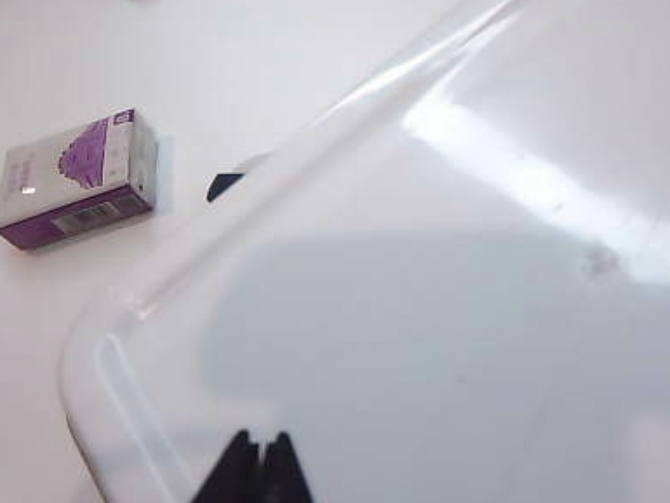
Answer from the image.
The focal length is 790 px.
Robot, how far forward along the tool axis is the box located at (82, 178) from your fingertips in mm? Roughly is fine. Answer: 259 millimeters
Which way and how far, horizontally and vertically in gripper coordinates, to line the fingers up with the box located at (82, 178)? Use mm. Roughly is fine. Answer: Left: 121 millimeters, down: 129 millimeters
